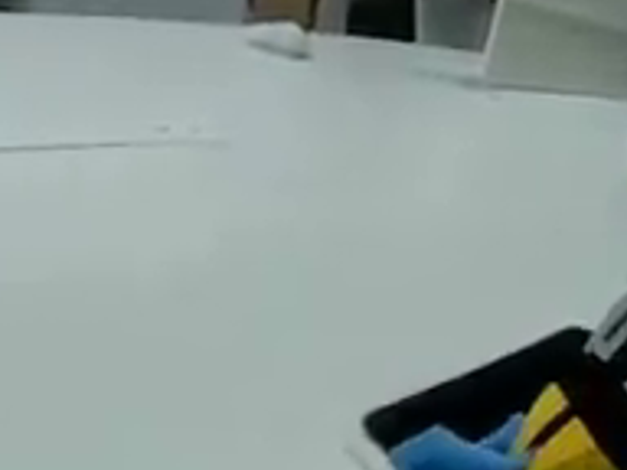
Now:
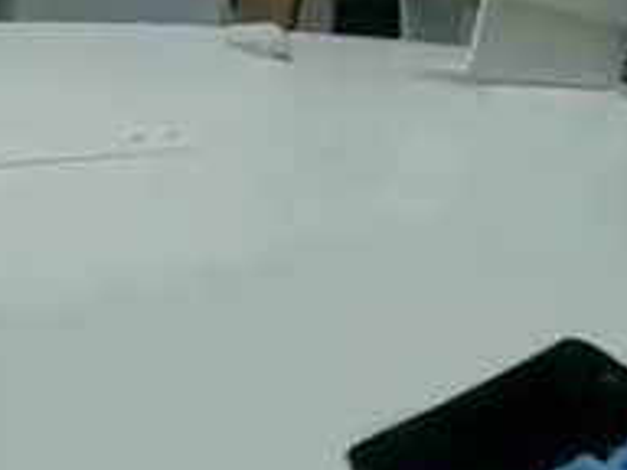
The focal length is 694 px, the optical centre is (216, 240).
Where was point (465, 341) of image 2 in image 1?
[473, 330]
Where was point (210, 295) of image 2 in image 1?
[228, 278]
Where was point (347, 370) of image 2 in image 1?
[359, 353]
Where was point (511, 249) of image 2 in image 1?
[519, 247]
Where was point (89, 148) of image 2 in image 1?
[111, 137]
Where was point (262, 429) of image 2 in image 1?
[278, 403]
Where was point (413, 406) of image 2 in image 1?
[422, 388]
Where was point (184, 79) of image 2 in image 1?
[203, 75]
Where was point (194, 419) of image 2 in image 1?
[212, 392]
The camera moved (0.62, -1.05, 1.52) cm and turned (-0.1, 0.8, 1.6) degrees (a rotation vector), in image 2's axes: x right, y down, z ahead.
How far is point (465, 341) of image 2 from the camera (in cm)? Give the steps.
In image 1: (473, 330)
Lens distortion: too large to triangulate
Depth by eye ~ 43.2 cm
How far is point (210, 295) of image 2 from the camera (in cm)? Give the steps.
In image 1: (228, 278)
Lens distortion: small
Without the rotation = (228, 278) rotated by (0.1, -0.8, -1.6) degrees = (219, 277)
Parallax in y = 277 - 295 = -18 px
Pixels from centre = 277 - 240 = 37 px
Depth = (focal length * move down - pixels from centre * move ahead) / parallax = (694 * (-1.05) - 37 * 1.52) / (-18) = (-728.7 - 56.24) / (-18) = -784.94 / (-18) = 43.6 cm
